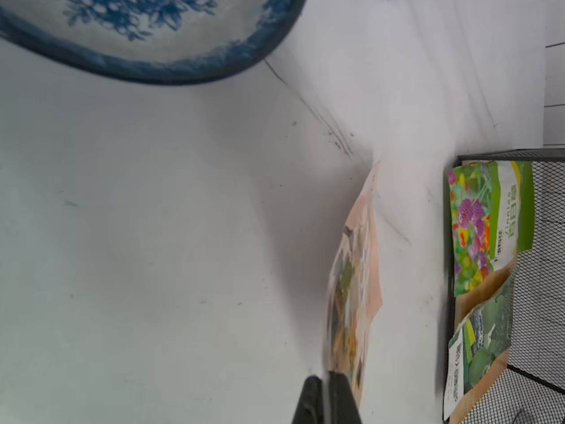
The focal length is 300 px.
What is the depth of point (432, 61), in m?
0.244
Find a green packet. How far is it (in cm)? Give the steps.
Pixel: (491, 188)
Opposite edges: (488, 161), (495, 270)
Apparent size = √((495 − 488)² + (270 − 161)²) = 109 px
True size ≈ 11.6 cm
Distance = focal length × true size / apparent size = 300 × 11.6 / 109 = 31.9 cm
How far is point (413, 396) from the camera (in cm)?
31.4
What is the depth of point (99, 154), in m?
0.114
